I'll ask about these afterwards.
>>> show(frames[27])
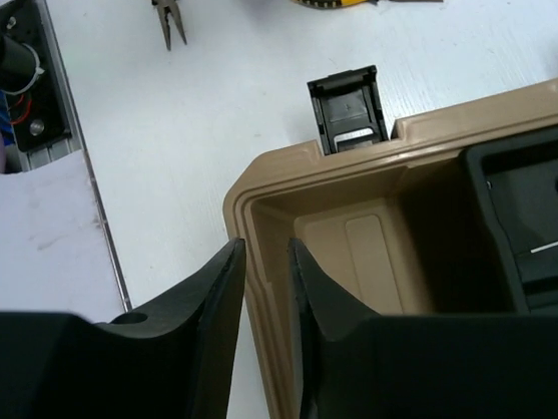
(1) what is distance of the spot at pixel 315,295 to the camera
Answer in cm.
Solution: 9.1
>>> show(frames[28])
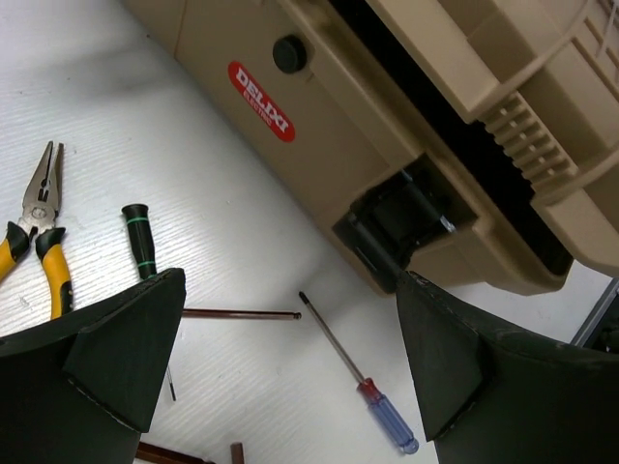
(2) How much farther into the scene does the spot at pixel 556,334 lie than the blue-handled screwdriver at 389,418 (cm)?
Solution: 14.9
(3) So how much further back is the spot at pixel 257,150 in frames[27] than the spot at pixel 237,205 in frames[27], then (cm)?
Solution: 17.9
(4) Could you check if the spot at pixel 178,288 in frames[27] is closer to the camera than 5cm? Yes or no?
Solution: no
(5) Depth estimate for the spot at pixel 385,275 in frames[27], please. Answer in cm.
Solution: 39.9
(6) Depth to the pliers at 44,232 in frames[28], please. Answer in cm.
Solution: 26.2
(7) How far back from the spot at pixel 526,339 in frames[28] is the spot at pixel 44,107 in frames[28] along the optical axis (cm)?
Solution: 21.9
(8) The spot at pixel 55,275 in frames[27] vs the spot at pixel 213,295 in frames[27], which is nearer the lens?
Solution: spot at pixel 213,295 in frames[27]
